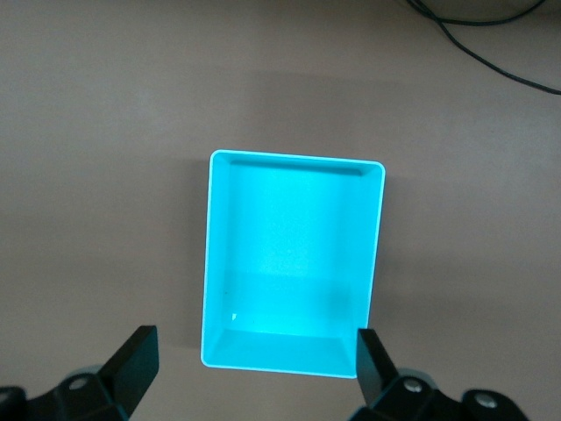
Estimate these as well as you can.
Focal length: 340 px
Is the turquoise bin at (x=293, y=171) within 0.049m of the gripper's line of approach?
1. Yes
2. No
2
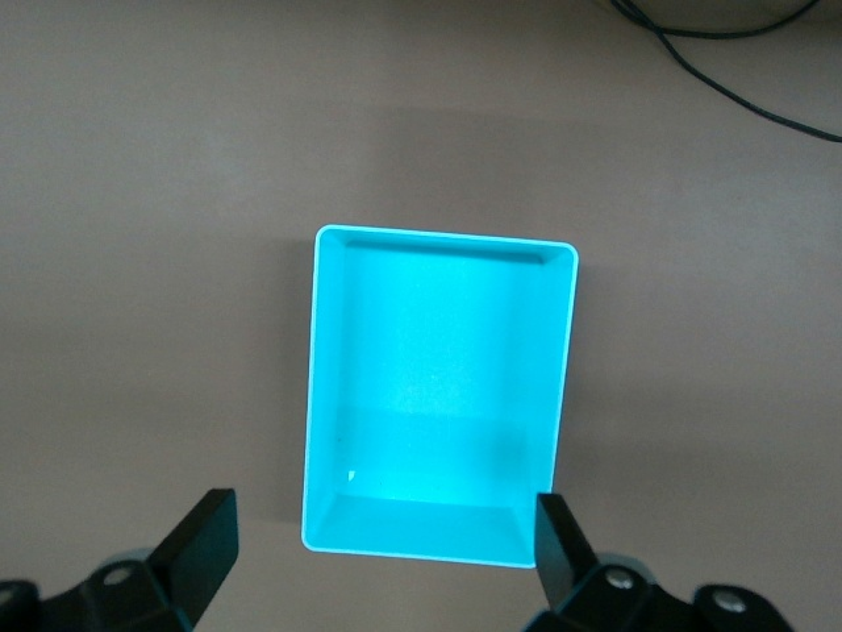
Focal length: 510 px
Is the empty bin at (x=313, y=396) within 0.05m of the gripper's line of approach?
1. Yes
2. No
2
